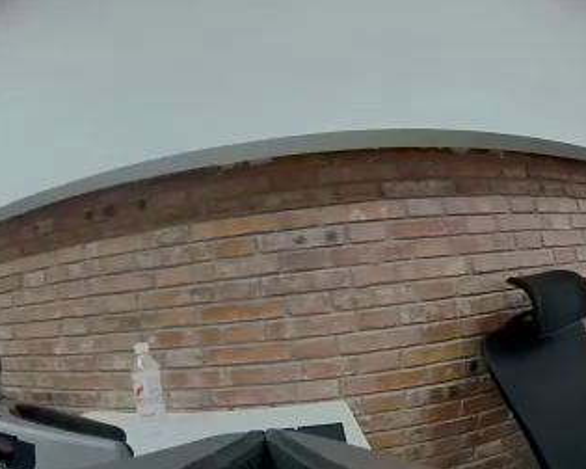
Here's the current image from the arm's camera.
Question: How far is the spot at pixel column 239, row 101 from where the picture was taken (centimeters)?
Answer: 70.1

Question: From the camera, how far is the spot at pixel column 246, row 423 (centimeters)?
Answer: 58.0

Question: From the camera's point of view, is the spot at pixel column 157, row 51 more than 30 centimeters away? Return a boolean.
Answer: True

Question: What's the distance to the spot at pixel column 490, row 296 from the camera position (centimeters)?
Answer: 74.9

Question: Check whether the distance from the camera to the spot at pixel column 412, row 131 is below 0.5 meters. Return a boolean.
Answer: False

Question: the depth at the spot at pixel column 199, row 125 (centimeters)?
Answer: 68.6

